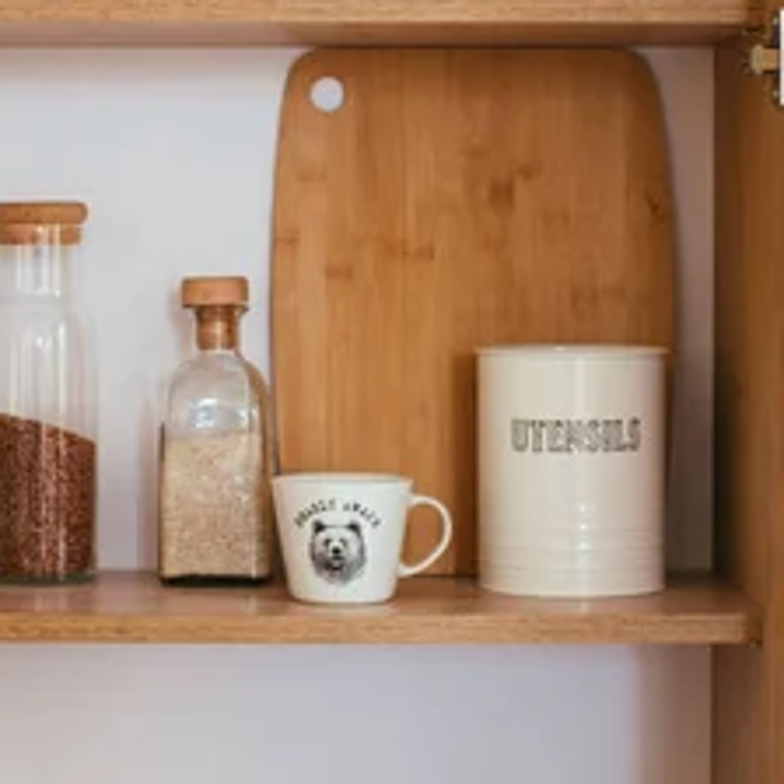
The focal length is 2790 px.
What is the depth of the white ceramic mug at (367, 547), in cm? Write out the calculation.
Edge pixels: (278, 540), (452, 540)
Real size ≈ 13.8 cm
Apparent size = 452 - 278 = 174 px
Depth = focal length · real size / apparent size = 2790 · 13.8 / 174 = 221.3 cm
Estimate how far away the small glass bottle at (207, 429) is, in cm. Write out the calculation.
Edge pixels: (215, 276), (215, 584)
Real size ≈ 25.7 cm
Apparent size = 584 - 276 = 308 px
Depth = focal length · real size / apparent size = 2790 · 25.7 / 308 = 232.8 cm
